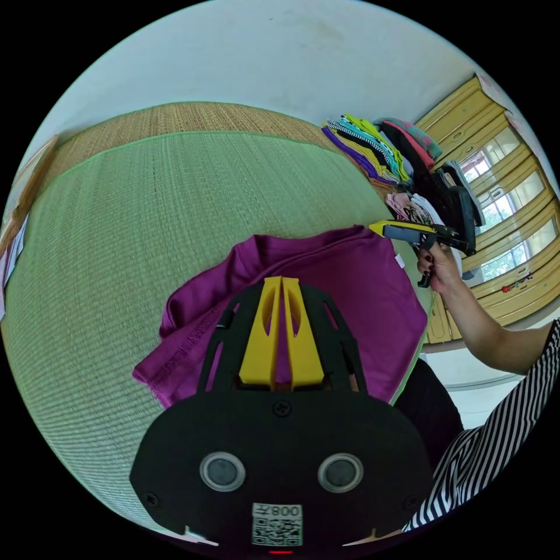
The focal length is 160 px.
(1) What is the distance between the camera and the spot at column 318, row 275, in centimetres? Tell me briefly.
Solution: 22.2 cm, roughly.
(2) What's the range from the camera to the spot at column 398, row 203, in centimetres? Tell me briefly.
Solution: The camera is 45.7 cm from the spot at column 398, row 203.
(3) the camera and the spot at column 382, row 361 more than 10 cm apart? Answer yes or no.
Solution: yes
